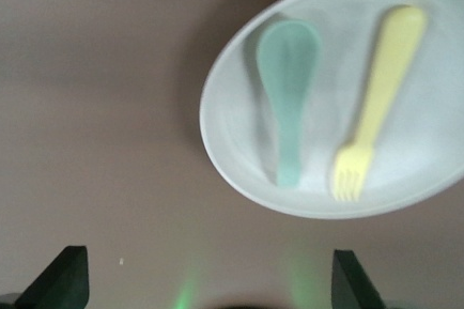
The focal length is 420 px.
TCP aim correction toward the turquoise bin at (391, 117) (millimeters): Not in the image.
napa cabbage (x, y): Not found.
